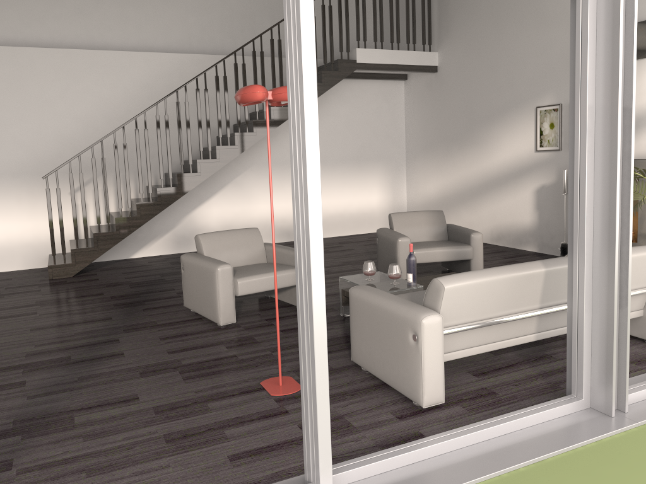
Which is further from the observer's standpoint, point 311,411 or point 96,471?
point 96,471

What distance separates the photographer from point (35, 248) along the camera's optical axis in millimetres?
7740

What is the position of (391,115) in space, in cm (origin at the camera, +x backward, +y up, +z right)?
(-996, 187, 122)

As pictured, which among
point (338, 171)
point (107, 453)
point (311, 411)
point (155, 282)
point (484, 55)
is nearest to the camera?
point (311, 411)

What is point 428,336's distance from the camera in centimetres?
294

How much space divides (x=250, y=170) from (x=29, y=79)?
331 centimetres

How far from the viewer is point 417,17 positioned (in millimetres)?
9496

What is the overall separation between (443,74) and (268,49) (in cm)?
314

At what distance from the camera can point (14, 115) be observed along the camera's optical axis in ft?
24.6

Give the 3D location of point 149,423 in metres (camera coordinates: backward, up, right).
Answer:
(-3.00, -1.09, -0.93)

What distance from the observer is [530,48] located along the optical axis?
731cm

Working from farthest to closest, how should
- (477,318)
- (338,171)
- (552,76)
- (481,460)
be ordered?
(338,171), (552,76), (477,318), (481,460)

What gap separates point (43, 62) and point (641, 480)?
26.3 feet

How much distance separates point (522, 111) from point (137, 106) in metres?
5.43

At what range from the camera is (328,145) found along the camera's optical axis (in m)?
9.49

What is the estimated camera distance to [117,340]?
14.5ft

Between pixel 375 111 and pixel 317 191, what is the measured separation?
8004mm

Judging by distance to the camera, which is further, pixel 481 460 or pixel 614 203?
pixel 614 203

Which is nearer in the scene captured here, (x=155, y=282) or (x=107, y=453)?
(x=107, y=453)

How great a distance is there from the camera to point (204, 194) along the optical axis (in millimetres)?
8674

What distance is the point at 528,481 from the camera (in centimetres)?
234

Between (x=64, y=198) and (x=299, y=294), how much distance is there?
21.9 ft

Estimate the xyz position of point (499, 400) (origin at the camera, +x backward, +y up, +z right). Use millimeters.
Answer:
(-3108, -1002, 980)
